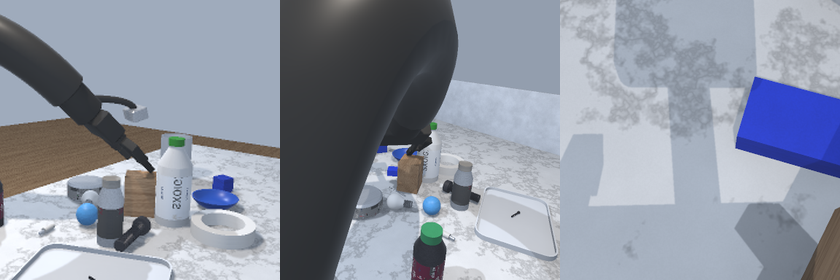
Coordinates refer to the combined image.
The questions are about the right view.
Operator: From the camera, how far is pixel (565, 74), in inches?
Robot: Roughly 7.8 inches.
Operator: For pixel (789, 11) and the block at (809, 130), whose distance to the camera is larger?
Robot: Pixel (789, 11).
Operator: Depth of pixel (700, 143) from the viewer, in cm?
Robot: Roughly 18.4 centimeters.
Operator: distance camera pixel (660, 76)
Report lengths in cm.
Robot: Roughly 19.5 centimeters.
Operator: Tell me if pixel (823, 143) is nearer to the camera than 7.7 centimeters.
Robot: No.
